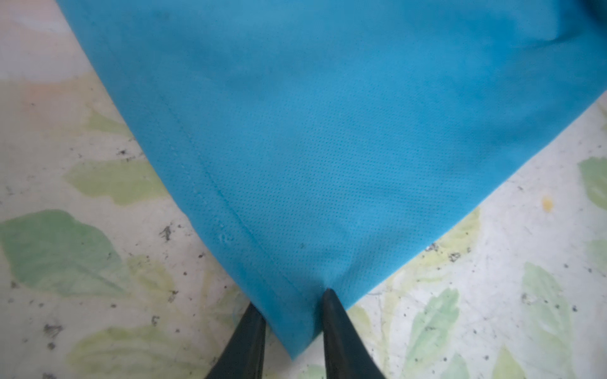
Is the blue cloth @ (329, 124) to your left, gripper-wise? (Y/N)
N
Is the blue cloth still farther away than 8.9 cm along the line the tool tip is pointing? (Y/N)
N
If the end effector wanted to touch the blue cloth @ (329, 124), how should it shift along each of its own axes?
right 1.7 cm; up 6.6 cm; forward 3.9 cm
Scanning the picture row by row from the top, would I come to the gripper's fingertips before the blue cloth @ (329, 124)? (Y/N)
N
